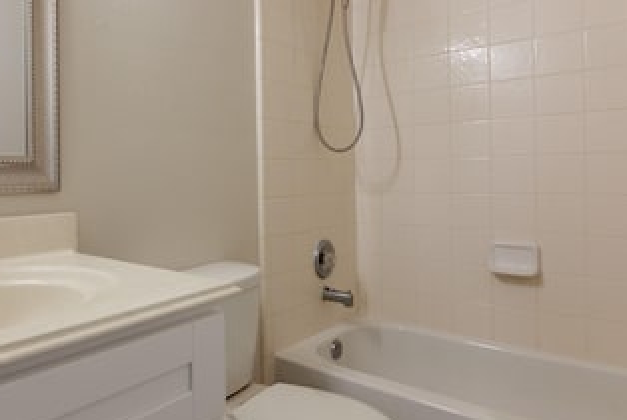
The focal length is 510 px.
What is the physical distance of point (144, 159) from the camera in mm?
1296

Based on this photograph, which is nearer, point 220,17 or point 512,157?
point 220,17

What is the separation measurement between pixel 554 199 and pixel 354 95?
0.83 meters

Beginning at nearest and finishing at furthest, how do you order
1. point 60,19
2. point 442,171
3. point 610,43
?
point 60,19 → point 610,43 → point 442,171

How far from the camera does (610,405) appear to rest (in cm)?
184

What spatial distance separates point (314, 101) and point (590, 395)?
1.31 metres

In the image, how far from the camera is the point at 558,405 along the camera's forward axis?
74.7 inches

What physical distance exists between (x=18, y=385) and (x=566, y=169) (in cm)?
179

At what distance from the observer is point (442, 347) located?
207 centimetres

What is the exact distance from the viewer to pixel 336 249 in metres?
2.10

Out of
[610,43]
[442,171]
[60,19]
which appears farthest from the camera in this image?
[442,171]

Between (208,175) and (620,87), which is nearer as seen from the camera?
(208,175)

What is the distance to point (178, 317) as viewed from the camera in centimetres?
74

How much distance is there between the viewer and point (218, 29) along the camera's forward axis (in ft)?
4.95

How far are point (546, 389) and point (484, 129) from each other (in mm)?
891

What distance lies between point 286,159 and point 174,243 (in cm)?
58

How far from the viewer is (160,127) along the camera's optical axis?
52.4 inches

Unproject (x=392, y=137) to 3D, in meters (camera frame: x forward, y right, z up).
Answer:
(2.17, 0.30, 0.31)

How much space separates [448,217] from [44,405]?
173 cm

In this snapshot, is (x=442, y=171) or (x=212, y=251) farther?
(x=442, y=171)

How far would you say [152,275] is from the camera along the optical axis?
869 mm

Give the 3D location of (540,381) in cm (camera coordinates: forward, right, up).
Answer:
(192, 72, -55)

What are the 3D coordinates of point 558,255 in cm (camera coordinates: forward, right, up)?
(191, 79, -13)
